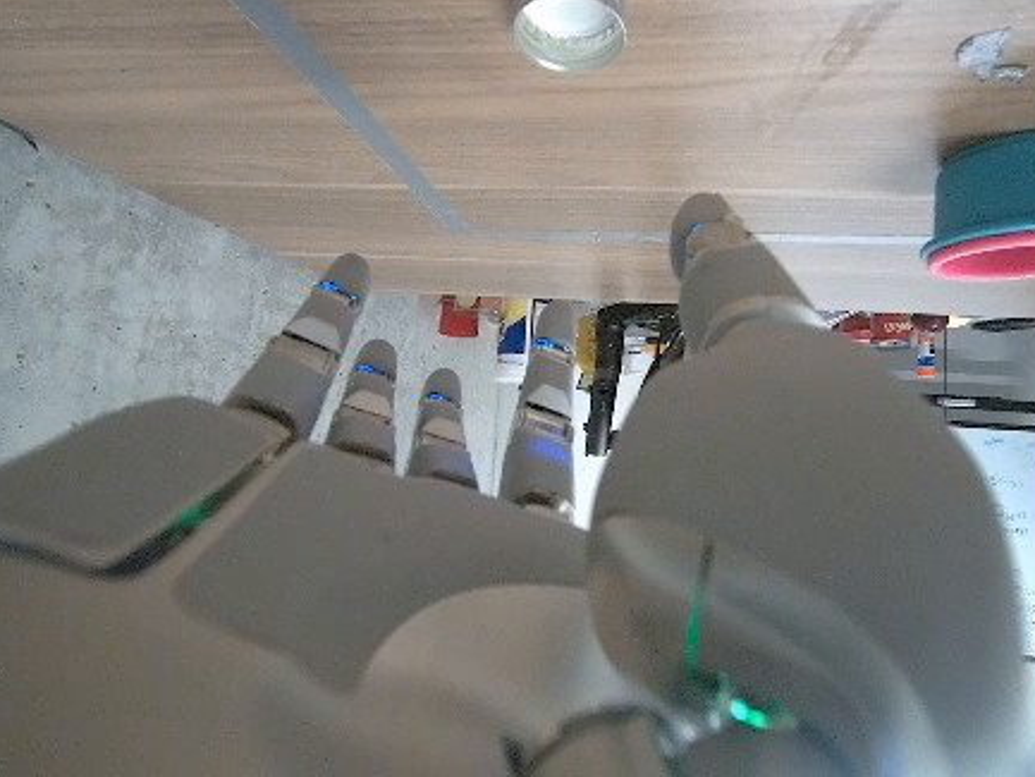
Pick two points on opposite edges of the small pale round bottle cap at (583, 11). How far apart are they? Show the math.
Physical size ≈ 3.7 cm
Edge pixels: (515, 11), (625, 11)
Apparent size = 625 - 515 = 110 px
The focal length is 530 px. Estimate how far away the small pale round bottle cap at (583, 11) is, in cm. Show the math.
Distance = focal length * physical size / apparent size = 530 * 3.7 / 110 = 17.8 cm
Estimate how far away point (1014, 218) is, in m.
0.236
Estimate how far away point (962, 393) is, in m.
2.018
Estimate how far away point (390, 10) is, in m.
0.196
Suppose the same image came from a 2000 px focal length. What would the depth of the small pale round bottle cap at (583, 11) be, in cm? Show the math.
Distance = focal length * physical size / apparent size = 2000 * 3.7 / 110 = 67.3 cm
